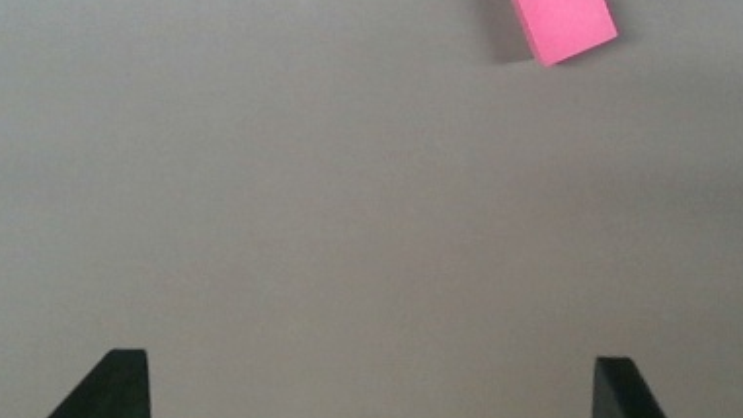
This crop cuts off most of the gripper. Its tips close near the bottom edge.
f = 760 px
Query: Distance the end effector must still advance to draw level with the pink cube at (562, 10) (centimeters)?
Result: Something like 41.1 centimeters.
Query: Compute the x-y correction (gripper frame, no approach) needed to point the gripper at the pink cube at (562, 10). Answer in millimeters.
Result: It's 116 millimeters to the right and 102 millimeters up.
